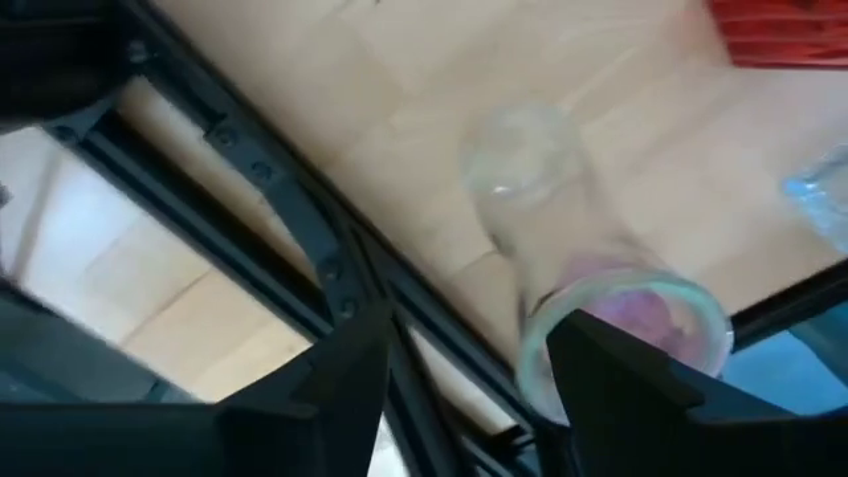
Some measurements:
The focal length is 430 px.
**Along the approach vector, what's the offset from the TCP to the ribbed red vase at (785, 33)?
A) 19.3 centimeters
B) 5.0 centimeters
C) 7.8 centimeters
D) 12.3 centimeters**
C)

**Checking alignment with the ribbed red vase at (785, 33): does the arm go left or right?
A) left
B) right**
B)

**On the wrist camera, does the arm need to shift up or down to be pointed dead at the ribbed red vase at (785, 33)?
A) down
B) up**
B)

